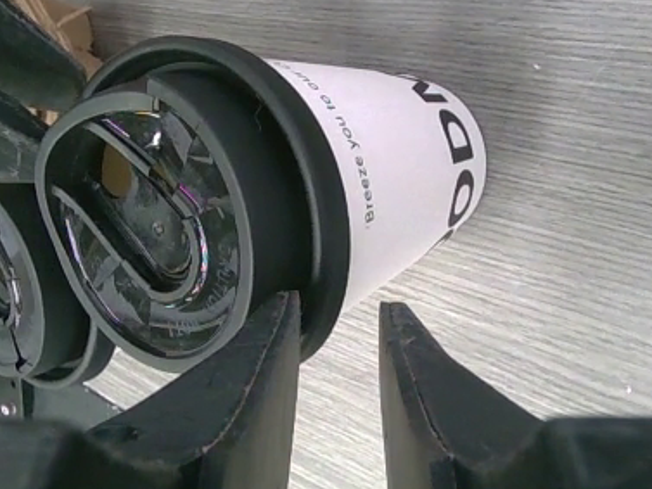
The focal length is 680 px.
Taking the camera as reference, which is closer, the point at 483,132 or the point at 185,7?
the point at 483,132

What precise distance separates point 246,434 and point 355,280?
0.277ft

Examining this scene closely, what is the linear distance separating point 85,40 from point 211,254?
23.9cm

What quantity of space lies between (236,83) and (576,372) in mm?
157

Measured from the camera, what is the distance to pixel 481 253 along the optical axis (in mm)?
245

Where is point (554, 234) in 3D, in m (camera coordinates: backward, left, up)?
(-0.227, -0.077, 0.004)

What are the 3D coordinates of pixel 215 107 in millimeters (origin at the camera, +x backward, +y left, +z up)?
(-144, 23, 29)

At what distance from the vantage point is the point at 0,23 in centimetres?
16.8

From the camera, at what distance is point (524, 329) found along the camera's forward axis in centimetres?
24.2

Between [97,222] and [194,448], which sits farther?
[97,222]

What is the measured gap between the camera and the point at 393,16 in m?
0.245

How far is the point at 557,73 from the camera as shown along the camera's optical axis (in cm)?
21.4

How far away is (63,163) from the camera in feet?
0.538

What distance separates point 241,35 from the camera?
0.957ft

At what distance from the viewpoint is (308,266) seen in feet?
0.494

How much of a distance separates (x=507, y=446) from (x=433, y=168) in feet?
0.430

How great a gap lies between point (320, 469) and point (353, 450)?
0.085 ft

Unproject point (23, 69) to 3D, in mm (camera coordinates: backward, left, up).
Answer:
(-180, 80, 46)

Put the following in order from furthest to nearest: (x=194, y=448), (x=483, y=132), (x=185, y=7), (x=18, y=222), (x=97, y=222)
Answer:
(x=185, y=7), (x=483, y=132), (x=18, y=222), (x=97, y=222), (x=194, y=448)

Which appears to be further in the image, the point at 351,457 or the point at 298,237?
the point at 351,457

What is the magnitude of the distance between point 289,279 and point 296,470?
213mm

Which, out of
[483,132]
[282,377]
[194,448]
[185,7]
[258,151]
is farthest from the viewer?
[185,7]

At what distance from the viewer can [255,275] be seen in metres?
0.142
